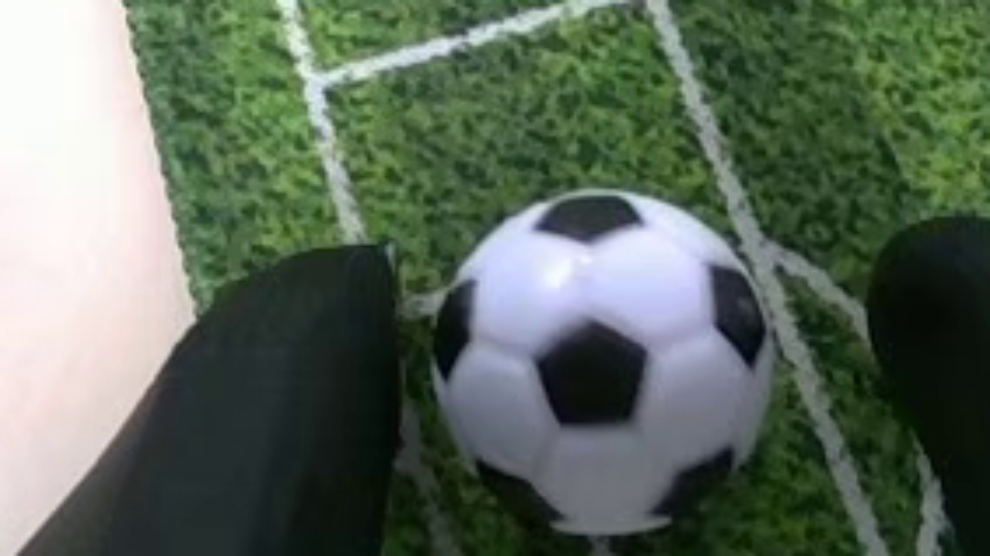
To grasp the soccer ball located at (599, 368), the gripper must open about 22 millimeters.
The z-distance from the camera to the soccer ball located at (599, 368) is 88 millimeters.
